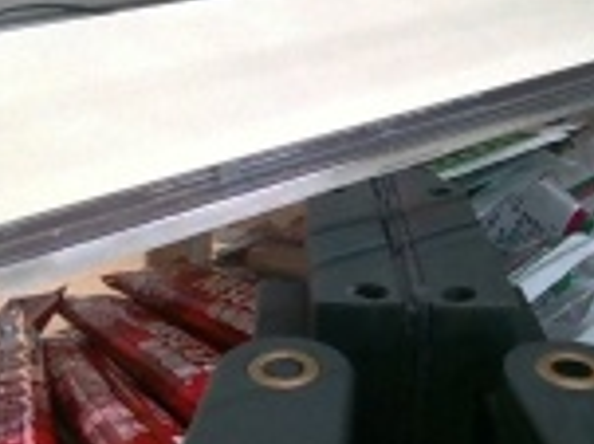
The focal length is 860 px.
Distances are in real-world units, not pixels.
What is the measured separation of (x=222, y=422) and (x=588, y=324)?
0.178 metres

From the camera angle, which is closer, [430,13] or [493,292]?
[493,292]

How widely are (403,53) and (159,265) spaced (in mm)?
84

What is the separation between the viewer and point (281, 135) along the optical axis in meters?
0.177

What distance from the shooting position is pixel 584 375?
7.7 centimetres

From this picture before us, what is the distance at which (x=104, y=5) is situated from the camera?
6.669 ft

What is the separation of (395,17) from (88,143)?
0.096 m

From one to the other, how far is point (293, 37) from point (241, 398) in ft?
0.483

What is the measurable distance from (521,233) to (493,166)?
0.031 metres

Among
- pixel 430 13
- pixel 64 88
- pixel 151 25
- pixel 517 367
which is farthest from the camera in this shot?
pixel 430 13

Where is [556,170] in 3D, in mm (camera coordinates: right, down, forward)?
(73, -14, 237)

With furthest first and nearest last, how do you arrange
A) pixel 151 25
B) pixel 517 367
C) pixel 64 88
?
pixel 151 25 → pixel 64 88 → pixel 517 367

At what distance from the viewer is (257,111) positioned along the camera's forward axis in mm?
182

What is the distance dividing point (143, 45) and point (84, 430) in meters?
0.087

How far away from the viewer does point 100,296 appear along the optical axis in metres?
0.229

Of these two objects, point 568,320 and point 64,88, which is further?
point 568,320

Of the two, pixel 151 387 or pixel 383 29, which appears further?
pixel 383 29

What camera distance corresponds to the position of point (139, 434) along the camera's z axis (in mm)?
152

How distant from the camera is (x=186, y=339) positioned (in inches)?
7.67

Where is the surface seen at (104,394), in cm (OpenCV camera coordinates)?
(-3.8, 3.5, 17.1)

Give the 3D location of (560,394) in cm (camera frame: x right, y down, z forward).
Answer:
(2.3, 1.5, 7.3)

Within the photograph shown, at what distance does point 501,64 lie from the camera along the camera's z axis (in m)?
0.213

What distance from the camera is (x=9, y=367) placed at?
0.180 meters
